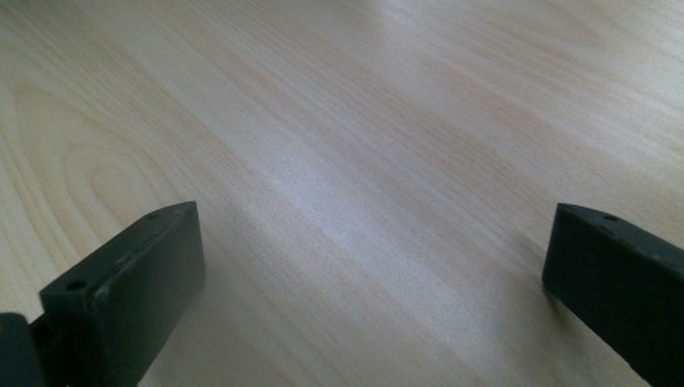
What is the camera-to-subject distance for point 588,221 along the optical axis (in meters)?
0.070

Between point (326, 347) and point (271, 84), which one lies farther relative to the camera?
point (271, 84)

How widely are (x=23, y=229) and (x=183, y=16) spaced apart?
3.85 inches

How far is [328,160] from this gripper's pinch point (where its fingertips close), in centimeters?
2.2

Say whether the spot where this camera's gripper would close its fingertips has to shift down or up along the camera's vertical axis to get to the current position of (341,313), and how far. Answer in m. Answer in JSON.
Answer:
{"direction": "down", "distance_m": 0.025}

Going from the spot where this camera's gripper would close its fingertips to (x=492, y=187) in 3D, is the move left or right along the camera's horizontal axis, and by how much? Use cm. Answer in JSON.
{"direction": "right", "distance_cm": 3.8}

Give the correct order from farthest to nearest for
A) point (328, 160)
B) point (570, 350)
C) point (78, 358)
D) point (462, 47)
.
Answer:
point (462, 47) > point (328, 160) > point (570, 350) > point (78, 358)

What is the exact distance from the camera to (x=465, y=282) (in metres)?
0.096

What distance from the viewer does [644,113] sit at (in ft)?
0.401

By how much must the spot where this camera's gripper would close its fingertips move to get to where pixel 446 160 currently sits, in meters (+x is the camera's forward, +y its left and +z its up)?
(0.001, -0.025, 0.017)

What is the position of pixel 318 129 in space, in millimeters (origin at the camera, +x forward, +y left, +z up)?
(119, 8, 21)

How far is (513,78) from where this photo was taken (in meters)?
0.130

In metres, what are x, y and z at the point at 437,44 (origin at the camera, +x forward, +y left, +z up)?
(0.137, -0.038, 0.059)

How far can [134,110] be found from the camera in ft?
0.401

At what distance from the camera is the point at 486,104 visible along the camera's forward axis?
12.4 cm

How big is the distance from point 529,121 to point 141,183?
0.427 feet

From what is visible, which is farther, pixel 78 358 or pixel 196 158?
pixel 196 158

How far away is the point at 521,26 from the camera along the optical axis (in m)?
0.142

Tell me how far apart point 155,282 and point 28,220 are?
0.242 feet

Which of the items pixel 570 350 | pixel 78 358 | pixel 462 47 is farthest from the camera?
pixel 462 47

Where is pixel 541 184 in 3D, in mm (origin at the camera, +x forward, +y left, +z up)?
(109, -63, 3)

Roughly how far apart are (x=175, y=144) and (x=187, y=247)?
55 mm

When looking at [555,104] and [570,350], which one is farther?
[555,104]

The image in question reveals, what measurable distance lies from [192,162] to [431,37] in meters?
0.102

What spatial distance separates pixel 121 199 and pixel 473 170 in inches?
4.33

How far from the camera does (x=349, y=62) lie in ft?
0.436

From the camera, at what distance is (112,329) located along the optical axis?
5.2 cm
